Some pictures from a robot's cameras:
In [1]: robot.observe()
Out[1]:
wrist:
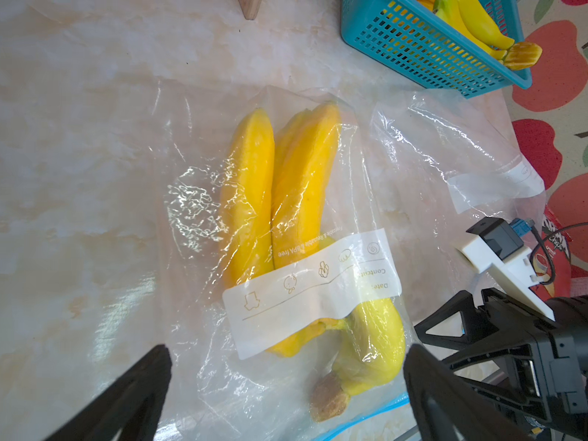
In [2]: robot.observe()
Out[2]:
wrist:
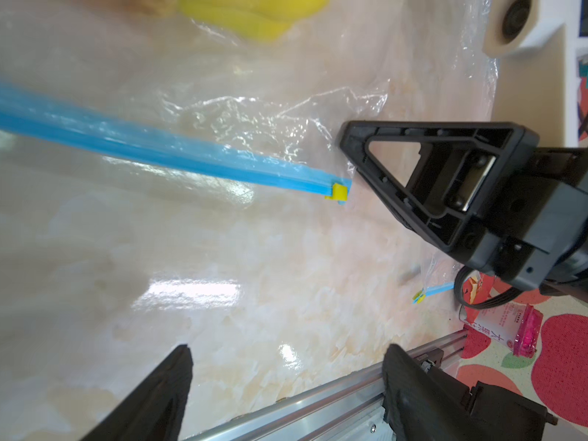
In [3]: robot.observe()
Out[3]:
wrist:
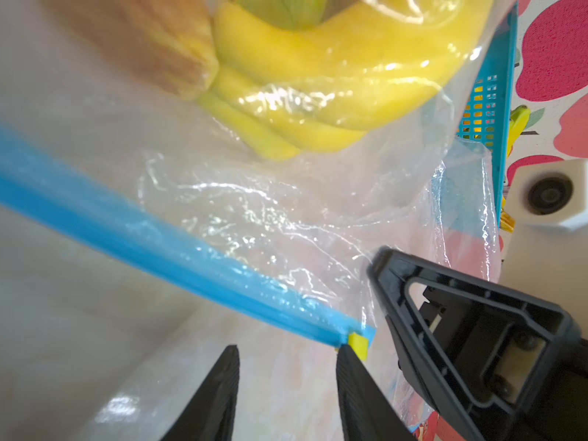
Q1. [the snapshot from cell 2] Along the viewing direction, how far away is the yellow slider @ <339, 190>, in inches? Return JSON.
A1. {"answer_in": 7.6}

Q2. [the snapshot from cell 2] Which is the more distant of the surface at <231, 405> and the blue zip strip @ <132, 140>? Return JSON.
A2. {"answer": "surface at <231, 405>"}

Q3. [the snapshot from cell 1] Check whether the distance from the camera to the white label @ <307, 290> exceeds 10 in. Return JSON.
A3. {"answer": false}

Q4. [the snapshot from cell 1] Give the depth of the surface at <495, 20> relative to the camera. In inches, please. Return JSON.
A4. {"answer_in": 18.5}

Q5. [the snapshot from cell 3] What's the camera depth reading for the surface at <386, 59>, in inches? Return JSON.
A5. {"answer_in": 2.5}

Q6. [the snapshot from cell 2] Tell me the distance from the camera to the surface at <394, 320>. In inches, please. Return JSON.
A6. {"answer_in": 12.4}

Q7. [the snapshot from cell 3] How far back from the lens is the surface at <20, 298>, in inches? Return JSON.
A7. {"answer_in": 2.6}

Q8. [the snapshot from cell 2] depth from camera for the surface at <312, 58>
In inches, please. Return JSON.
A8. {"answer_in": 6.0}

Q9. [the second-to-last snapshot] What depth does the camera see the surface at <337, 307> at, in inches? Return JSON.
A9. {"answer_in": 9.0}

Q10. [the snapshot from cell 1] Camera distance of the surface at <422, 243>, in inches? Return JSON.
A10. {"answer_in": 14.8}

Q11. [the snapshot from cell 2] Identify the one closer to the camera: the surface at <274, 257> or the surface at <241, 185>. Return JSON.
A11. {"answer": "surface at <241, 185>"}

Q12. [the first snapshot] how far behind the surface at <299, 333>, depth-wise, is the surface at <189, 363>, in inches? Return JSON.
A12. {"answer_in": 1.5}

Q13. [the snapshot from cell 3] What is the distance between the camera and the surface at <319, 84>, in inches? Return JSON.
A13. {"answer_in": 2.5}

